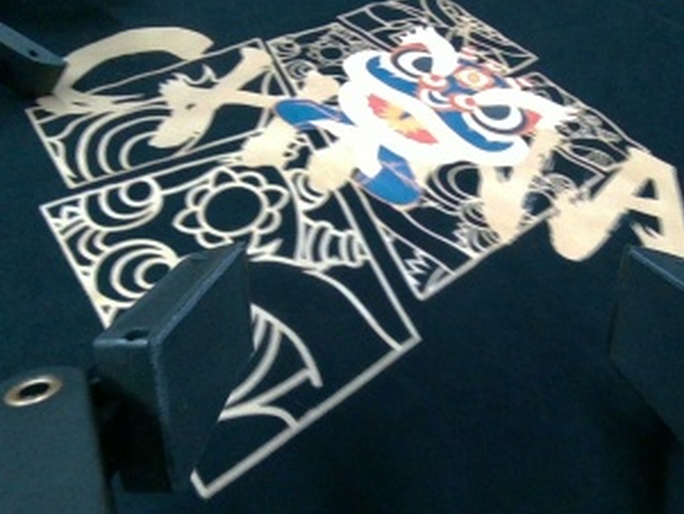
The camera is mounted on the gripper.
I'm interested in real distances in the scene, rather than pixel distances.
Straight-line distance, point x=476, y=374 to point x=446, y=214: 0.063 m.
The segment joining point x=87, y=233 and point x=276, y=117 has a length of 0.086 m.
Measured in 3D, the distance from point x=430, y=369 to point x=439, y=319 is 0.018 m.
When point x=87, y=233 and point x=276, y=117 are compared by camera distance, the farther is point x=276, y=117.
